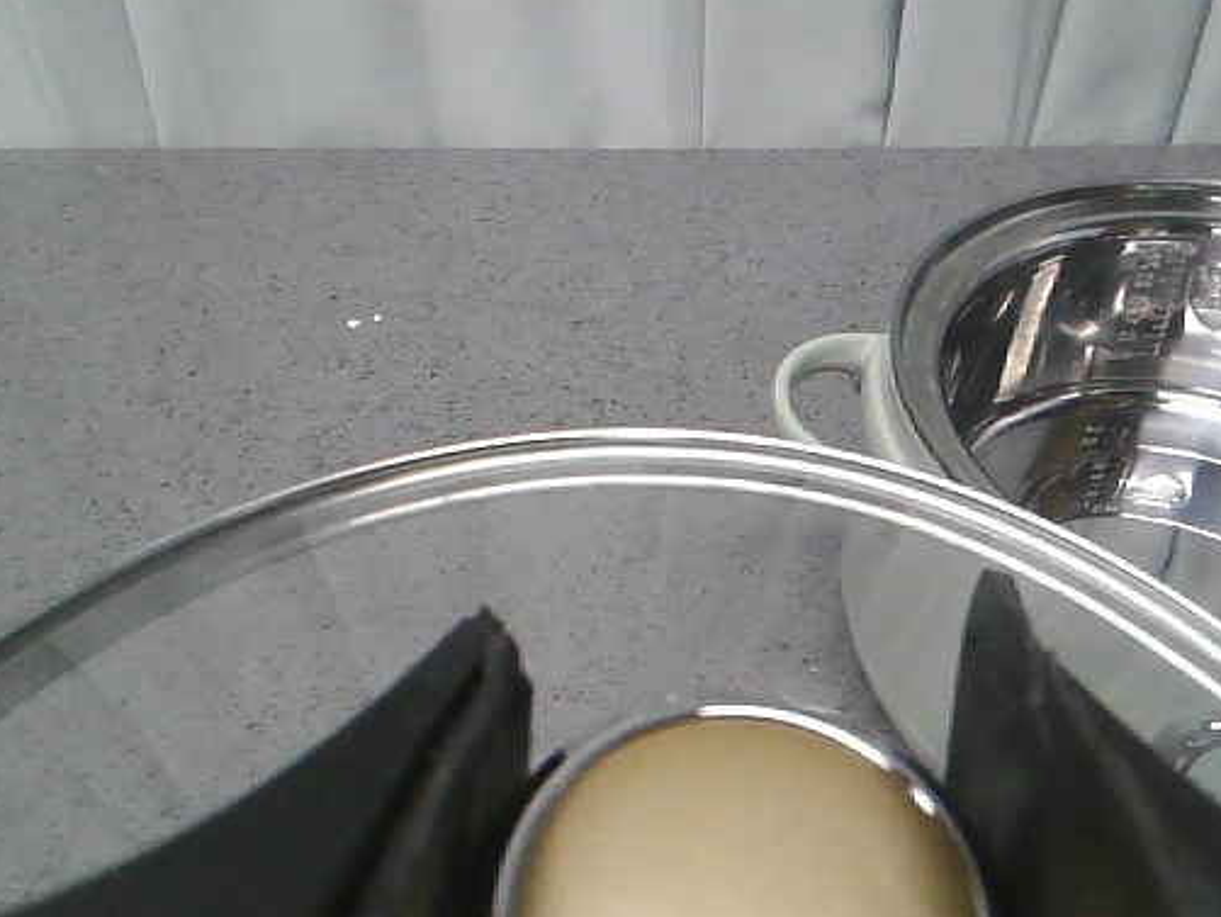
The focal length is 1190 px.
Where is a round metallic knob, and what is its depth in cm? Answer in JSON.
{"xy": [740, 891], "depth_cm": 9.6}
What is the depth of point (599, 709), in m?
0.434
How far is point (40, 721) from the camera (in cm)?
15.9
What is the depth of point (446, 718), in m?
0.097
